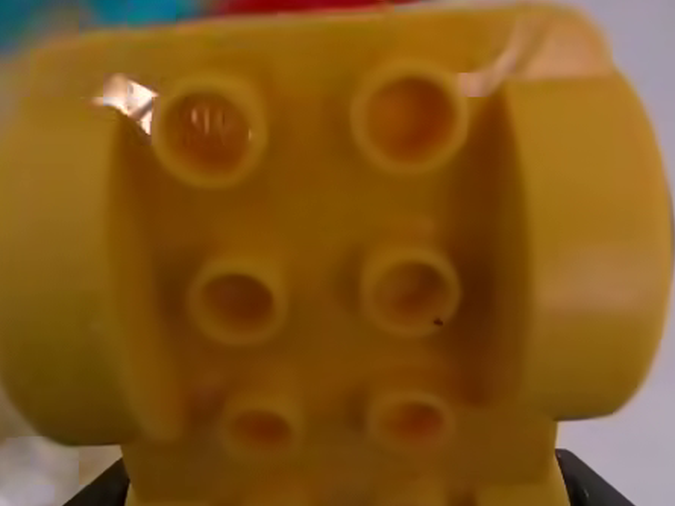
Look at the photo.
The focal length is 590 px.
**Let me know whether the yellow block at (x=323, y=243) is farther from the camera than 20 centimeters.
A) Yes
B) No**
B)

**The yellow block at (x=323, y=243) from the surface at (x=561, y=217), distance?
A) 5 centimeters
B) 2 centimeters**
B)

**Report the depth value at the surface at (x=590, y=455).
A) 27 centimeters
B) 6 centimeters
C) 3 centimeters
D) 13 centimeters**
A)

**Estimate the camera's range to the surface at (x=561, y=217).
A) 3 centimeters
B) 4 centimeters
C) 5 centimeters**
C)

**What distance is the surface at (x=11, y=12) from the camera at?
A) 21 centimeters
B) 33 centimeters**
A)

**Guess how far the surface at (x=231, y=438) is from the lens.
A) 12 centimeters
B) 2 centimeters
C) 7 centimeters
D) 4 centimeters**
C)

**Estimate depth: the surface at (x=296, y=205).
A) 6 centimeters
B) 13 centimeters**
A)

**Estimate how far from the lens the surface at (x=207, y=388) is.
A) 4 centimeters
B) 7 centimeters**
B)

